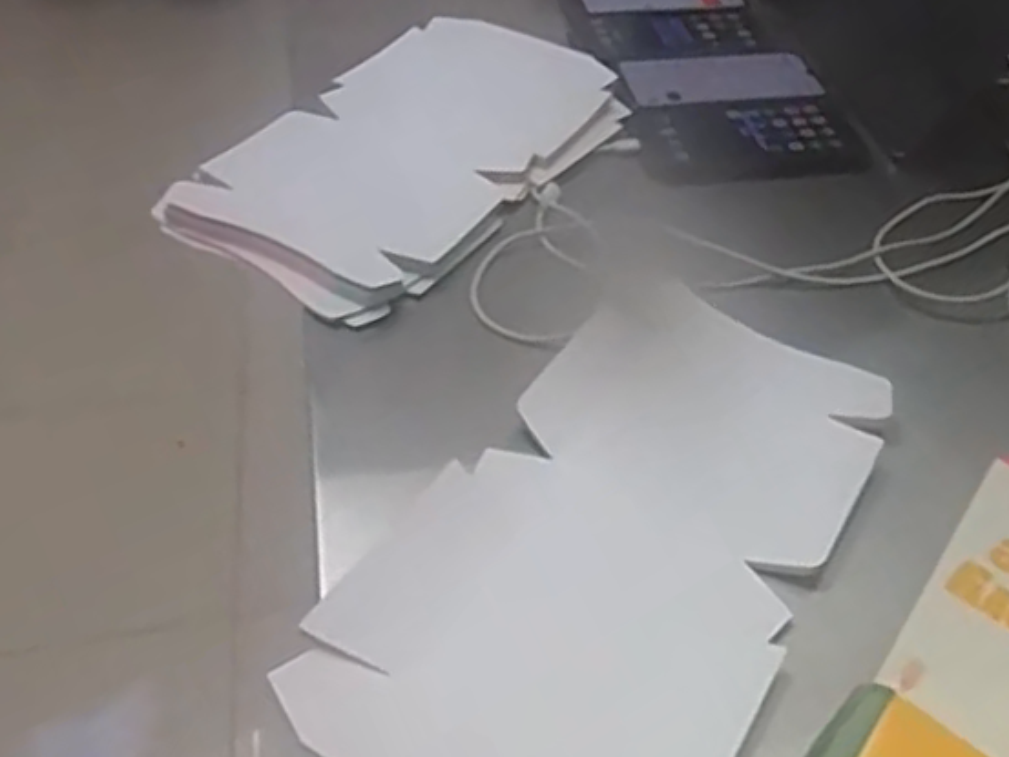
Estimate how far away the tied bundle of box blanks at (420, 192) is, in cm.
73.0
